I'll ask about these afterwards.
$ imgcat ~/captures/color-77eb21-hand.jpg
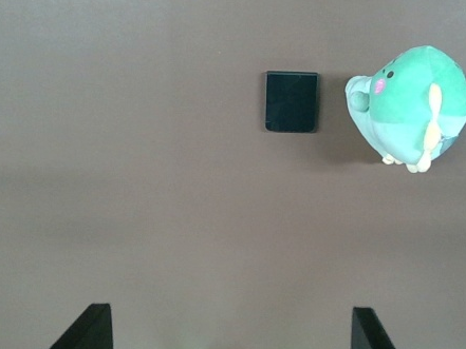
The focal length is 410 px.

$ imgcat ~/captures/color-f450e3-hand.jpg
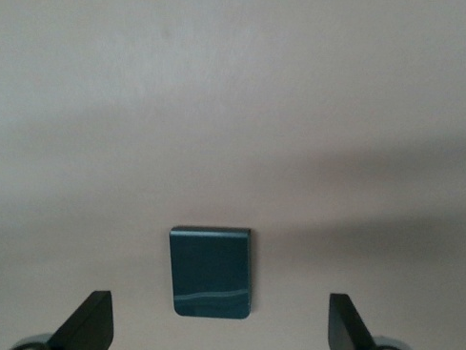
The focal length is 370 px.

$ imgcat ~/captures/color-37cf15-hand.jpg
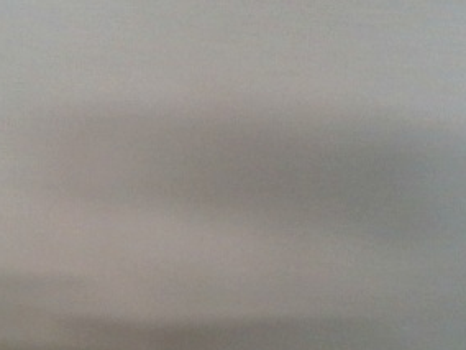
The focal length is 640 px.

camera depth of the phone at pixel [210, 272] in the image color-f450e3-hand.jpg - 331 millimetres
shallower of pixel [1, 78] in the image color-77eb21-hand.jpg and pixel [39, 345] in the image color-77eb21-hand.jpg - pixel [1, 78] in the image color-77eb21-hand.jpg
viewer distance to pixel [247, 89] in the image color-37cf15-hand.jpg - 204 millimetres
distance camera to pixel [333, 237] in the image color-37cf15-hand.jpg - 218 millimetres
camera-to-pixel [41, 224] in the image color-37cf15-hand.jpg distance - 204 millimetres
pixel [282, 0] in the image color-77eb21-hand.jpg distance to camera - 549 millimetres
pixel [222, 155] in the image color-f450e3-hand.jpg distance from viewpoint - 324 millimetres
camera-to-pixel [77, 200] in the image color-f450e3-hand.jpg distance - 356 millimetres
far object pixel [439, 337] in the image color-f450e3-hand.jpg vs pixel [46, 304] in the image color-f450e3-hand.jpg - pixel [46, 304] in the image color-f450e3-hand.jpg
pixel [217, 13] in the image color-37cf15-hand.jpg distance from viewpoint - 198 millimetres
